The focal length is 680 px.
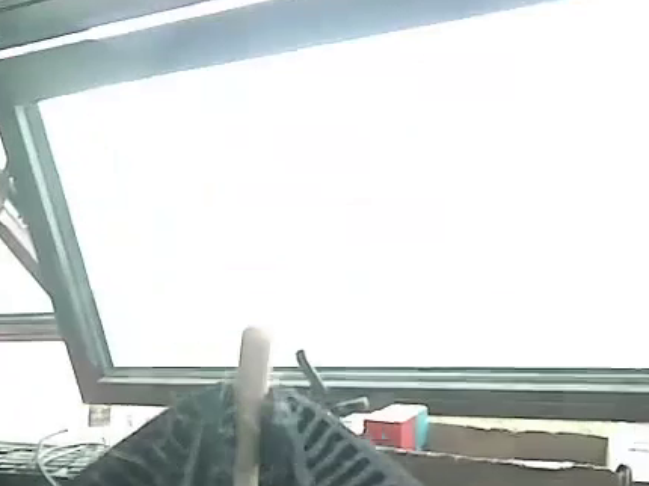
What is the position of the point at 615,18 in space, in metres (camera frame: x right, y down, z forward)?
(0.282, -0.217, 0.689)

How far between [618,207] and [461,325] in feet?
0.748

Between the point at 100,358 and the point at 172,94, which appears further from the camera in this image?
the point at 100,358

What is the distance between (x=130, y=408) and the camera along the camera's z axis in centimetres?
101.3

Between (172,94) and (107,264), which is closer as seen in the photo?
(172,94)

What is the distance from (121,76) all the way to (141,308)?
1.095ft

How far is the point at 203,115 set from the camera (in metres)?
0.871

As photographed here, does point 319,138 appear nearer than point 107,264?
Yes

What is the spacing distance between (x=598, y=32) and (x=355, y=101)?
10.27 inches

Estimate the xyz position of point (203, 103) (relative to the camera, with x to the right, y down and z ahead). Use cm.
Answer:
(-15.4, -17.7, 86.5)

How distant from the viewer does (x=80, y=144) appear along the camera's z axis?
935 millimetres

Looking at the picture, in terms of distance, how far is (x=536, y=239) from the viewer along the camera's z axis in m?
0.795

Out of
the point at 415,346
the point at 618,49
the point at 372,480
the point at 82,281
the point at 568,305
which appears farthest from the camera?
the point at 82,281

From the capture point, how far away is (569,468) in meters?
0.407

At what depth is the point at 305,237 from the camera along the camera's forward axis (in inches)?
34.95

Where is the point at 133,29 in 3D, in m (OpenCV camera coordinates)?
(-0.240, -0.268, 0.858)

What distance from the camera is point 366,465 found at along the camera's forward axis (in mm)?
104

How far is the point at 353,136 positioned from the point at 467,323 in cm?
27.2

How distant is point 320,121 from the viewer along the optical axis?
32.62 inches

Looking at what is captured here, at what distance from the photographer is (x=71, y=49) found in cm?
88.3

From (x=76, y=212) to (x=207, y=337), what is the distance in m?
0.264

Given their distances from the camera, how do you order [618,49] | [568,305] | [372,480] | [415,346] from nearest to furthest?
[372,480]
[618,49]
[568,305]
[415,346]

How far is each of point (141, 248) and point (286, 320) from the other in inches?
9.22
